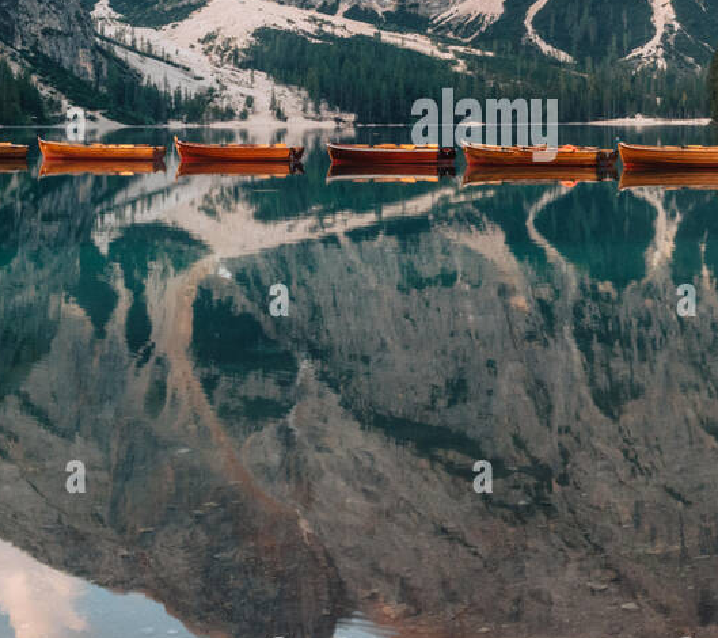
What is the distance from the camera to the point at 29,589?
14.8 m

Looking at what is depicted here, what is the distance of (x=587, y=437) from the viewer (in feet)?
66.5

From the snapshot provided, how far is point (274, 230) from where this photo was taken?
58.8m

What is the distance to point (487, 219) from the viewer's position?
203 ft

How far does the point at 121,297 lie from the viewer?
3730cm

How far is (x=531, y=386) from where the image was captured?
79.5ft

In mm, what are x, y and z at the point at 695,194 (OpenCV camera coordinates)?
(18493, -6778, 75854)

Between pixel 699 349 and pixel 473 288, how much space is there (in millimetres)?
11432

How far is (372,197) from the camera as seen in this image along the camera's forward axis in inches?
3103

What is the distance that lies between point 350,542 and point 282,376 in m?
10.2

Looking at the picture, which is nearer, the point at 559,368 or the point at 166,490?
the point at 166,490

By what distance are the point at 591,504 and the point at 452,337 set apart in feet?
43.0

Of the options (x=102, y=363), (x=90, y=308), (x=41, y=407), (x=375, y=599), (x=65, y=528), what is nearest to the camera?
(x=375, y=599)

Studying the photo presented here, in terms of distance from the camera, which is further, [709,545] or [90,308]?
[90,308]

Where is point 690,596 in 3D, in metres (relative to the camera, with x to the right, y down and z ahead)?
(3.19, 2.66, 13.58)

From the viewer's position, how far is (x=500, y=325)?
31.2 m

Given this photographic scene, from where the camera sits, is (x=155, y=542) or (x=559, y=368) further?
(x=559, y=368)

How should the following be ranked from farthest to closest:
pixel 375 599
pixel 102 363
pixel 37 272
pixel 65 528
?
pixel 37 272, pixel 102 363, pixel 65 528, pixel 375 599

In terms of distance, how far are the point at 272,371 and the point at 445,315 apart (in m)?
7.40

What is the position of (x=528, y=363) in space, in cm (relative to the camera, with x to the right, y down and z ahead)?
(319, 83, 2642)

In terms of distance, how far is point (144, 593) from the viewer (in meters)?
14.5

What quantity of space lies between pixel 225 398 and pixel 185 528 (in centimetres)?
747

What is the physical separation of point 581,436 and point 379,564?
6.11 meters
